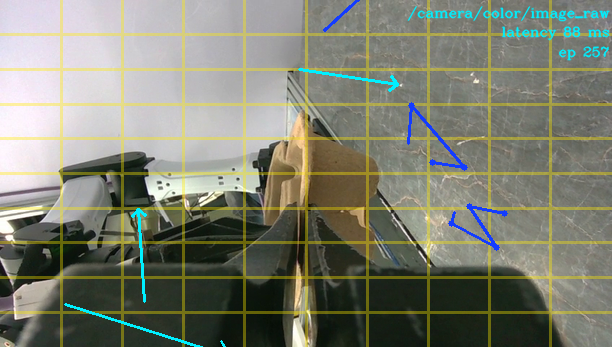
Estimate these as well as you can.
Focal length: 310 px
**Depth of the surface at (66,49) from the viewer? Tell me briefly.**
0.620 m from the camera.

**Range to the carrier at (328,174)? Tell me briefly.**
Maybe 0.160 m.

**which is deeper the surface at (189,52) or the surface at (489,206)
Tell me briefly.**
The more distant is the surface at (189,52).

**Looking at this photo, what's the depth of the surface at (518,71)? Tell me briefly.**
Depth: 0.235 m.

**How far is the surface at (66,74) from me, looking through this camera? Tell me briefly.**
The surface at (66,74) sits about 0.647 m away.

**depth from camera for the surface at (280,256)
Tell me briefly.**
The depth is 0.084 m.

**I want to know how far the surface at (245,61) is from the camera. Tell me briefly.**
Roughly 0.754 m.

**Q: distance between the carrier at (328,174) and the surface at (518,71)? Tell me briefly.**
0.185 m or so.

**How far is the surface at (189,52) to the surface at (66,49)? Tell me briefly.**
Approximately 0.235 m.

